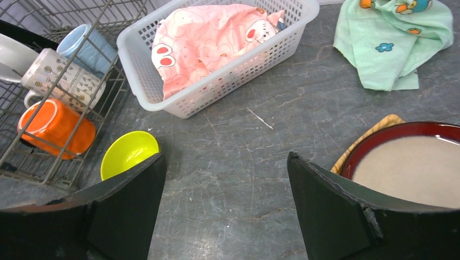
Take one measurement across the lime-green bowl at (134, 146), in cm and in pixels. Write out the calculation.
Actual span ≈ 10.4 cm
Opposite edges: (101, 166), (153, 137)
Span in pixels = √((153 − 101)² + (166 − 137)²) = 60 px
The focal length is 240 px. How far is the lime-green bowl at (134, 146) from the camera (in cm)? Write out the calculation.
Distance = focal length × actual span ÷ span in pixels = 240 × 10.4 ÷ 60 = 41.6 cm
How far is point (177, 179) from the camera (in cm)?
42.1
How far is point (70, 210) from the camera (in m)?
0.06
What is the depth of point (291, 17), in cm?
45.4
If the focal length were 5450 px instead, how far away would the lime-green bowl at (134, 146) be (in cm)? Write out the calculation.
Distance = focal length × actual span ÷ span in pixels = 5450 × 10.4 ÷ 60 = 944.7 cm
